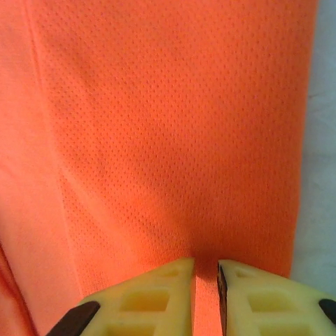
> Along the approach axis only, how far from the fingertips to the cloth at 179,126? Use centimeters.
The cloth at 179,126 is 1.1 centimeters ahead.
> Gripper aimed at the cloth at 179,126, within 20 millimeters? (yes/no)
no
